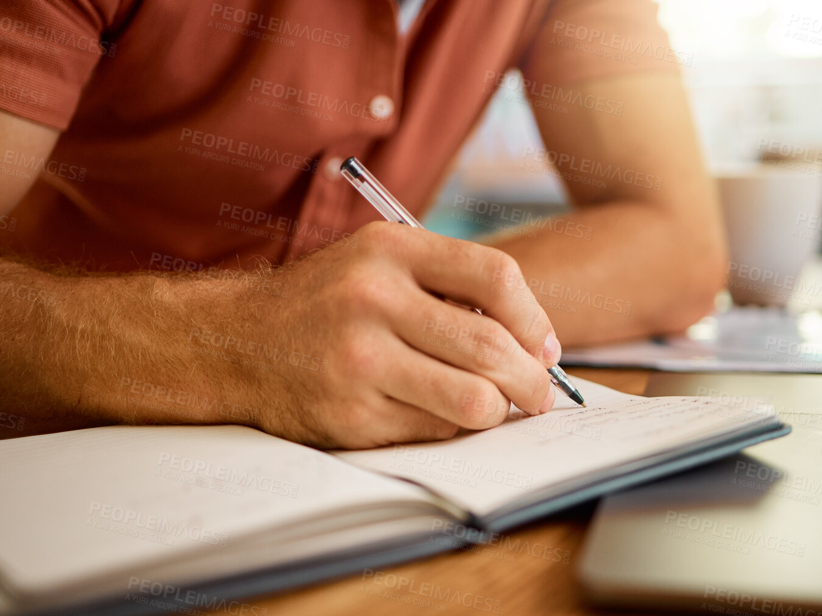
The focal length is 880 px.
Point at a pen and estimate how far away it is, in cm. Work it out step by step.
Location: (411, 220)
Endpoints: (344, 162), (585, 407)
Span in pixels = sqrt((585 - 344)^2 + (407 - 162)^2) = 344 px
True span: about 13.6 cm
Depth = focal length * true span / span in pixels = 880 * 13.6 / 344 = 34.8 cm
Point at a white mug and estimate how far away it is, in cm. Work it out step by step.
Location: (771, 227)
Endpoints: (756, 304), (780, 165)
Span in pixels = sqrt((780 - 756)^2 + (304 - 165)^2) = 141 px
True span: about 10.1 cm
Depth = focal length * true span / span in pixels = 880 * 10.1 / 141 = 63.0 cm
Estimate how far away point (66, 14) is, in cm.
41.8
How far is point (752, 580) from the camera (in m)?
0.224
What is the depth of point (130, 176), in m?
0.539
